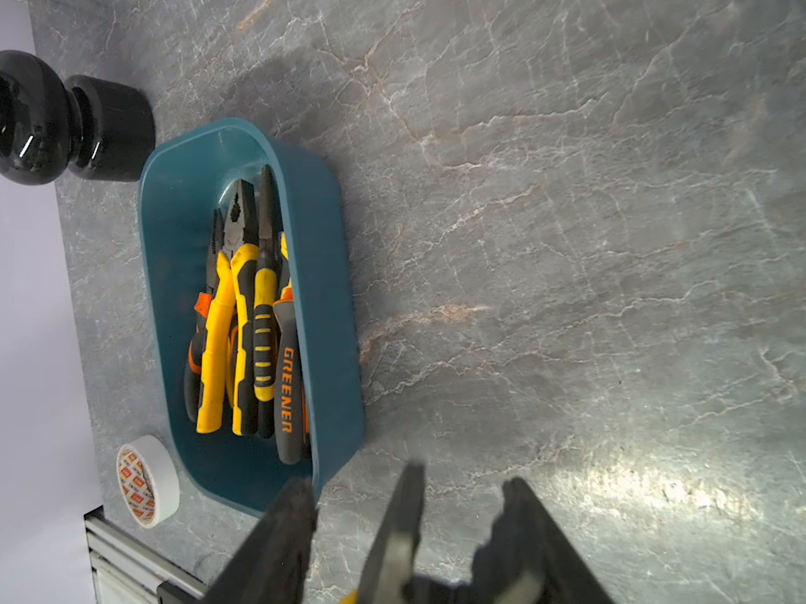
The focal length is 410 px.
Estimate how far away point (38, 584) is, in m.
0.57
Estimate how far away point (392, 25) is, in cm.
25.7
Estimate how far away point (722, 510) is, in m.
0.20
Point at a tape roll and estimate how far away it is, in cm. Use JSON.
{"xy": [146, 471], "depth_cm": 45.1}
